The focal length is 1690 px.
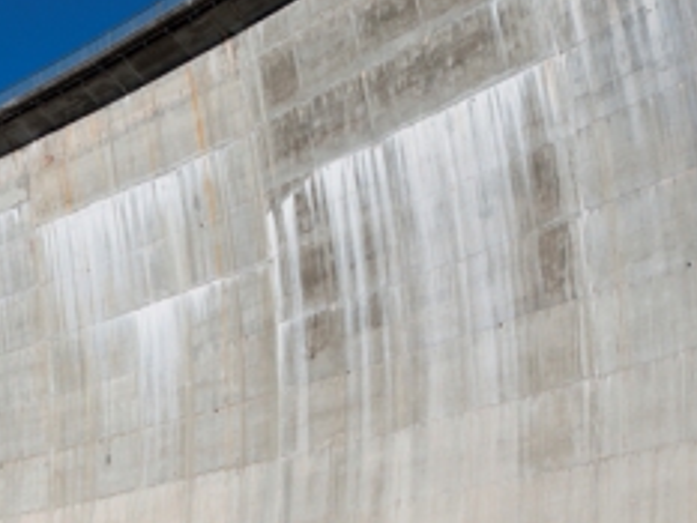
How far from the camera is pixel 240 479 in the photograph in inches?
1206

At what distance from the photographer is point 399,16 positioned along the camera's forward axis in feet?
94.7

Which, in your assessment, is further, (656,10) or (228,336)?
(228,336)

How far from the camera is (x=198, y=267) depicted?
3229cm

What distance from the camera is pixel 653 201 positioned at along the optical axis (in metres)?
24.7

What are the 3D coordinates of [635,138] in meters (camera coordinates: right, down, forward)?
(4.04, -1.72, 25.06)

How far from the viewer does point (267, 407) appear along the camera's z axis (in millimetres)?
30385

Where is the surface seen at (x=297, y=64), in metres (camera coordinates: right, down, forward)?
(-0.94, -3.51, 30.64)

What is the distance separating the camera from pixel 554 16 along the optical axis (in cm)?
2638

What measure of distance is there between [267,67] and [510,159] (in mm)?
6237

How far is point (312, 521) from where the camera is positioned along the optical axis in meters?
28.8

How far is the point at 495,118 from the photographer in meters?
27.1

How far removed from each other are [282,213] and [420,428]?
5366 millimetres

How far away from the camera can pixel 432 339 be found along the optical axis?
2766 cm

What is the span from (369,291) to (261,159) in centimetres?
379

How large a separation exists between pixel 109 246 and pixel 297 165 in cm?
563

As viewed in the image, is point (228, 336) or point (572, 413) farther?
point (228, 336)

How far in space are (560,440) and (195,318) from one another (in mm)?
9419

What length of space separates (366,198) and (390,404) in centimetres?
361

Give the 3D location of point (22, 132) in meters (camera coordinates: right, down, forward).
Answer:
(-7.03, -2.80, 36.23)
